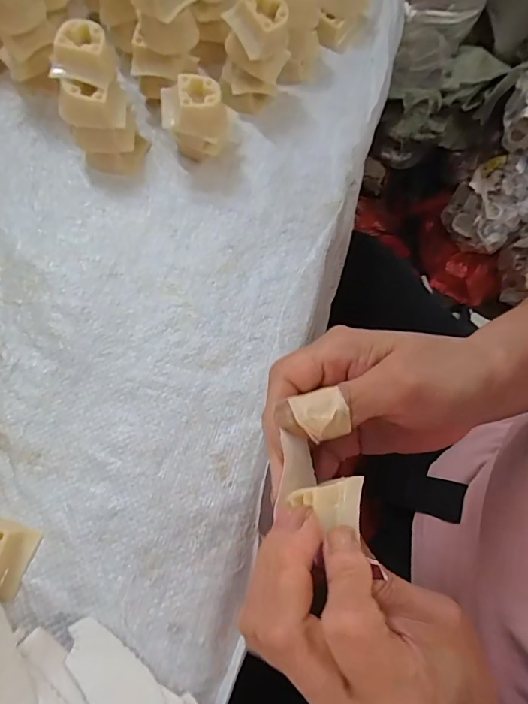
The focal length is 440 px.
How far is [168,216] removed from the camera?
1.149 ft

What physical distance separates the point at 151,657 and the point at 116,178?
333 mm

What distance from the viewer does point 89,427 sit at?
267mm

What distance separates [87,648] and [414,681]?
161 millimetres

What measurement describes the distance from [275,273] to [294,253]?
22 millimetres

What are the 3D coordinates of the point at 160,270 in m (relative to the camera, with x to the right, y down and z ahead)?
(-0.075, -0.053, 0.326)

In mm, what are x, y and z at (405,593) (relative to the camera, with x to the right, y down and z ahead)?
(55, 95, 158)

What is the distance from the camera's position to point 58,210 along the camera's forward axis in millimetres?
345

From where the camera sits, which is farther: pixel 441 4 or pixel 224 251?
pixel 441 4

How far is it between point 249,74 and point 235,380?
0.245 m

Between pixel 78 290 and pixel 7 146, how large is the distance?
149mm

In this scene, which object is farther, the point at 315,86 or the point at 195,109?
the point at 315,86

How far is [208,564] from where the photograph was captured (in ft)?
0.755

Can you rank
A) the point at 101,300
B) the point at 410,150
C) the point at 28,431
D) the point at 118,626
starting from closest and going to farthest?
the point at 118,626 → the point at 28,431 → the point at 101,300 → the point at 410,150

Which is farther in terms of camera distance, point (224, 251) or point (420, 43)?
point (420, 43)

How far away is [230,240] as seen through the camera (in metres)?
0.342

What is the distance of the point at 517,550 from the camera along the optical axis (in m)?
0.243

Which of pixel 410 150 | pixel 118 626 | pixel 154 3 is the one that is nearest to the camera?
pixel 118 626

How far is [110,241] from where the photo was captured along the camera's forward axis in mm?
335

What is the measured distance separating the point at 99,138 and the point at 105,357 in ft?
0.534

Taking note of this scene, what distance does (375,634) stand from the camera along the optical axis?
123 mm

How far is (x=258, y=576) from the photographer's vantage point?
156 millimetres

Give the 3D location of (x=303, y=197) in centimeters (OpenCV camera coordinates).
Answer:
(2.9, -11.1, 36.6)
